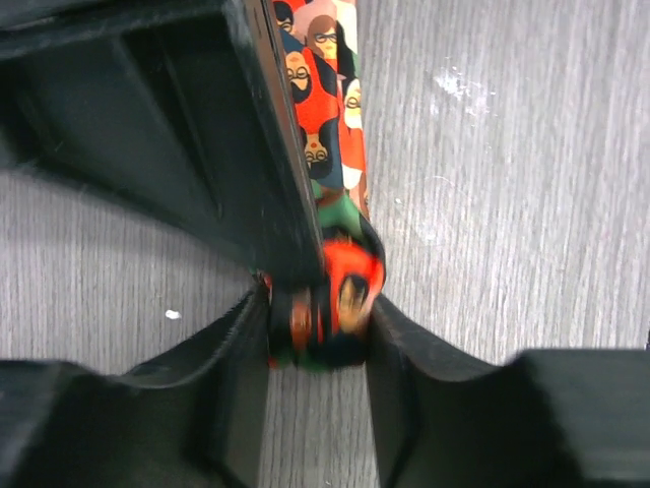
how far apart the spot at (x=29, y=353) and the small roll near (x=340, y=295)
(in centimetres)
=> 12.2 cm
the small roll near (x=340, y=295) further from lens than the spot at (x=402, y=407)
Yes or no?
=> Yes
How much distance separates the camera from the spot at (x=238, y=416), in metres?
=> 0.085 m
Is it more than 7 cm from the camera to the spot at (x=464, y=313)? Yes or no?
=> Yes
